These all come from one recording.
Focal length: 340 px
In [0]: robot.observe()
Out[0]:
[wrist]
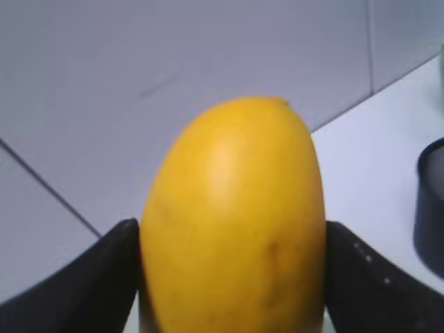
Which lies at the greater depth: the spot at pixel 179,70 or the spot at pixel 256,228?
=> The spot at pixel 179,70 is further away.
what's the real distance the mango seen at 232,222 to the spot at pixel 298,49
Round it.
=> Roughly 0.34 m in a straight line.
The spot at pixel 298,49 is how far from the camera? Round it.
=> 0.38 m.
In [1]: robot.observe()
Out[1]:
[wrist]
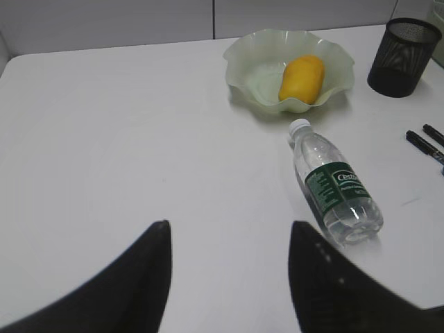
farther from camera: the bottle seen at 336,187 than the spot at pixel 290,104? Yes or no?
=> No.
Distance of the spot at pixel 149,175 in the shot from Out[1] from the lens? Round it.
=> I'd estimate 0.45 m.
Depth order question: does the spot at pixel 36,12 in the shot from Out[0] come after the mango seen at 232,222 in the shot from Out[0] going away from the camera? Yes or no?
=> Yes.
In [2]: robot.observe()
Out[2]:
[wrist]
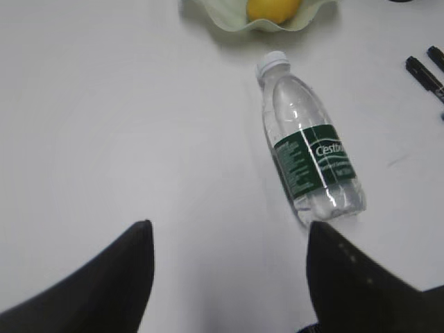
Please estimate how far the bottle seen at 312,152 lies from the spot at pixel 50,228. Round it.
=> Straight line: 0.24 m.
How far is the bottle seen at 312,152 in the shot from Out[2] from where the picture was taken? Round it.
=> About 0.30 m from the camera.
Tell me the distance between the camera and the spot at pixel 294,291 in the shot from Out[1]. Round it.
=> Roughly 0.11 m from the viewpoint.
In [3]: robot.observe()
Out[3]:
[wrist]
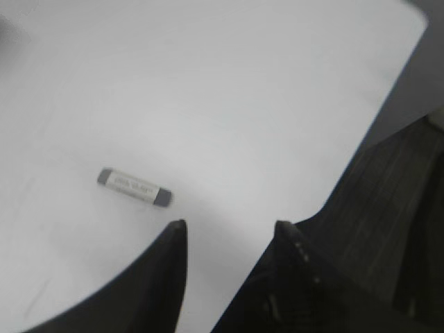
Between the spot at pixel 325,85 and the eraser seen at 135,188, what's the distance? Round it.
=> Just about 0.24 m.
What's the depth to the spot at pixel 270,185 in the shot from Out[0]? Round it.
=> Somewhere near 0.09 m.
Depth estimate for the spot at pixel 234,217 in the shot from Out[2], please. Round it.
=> Somewhere near 0.32 m.
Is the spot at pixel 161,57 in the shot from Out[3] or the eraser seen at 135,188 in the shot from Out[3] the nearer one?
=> The eraser seen at 135,188 in the shot from Out[3], I think.
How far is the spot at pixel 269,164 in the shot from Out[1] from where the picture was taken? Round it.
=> 0.47 m from the camera.
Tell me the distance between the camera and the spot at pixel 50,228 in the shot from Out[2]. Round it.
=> I'd say 0.31 m.
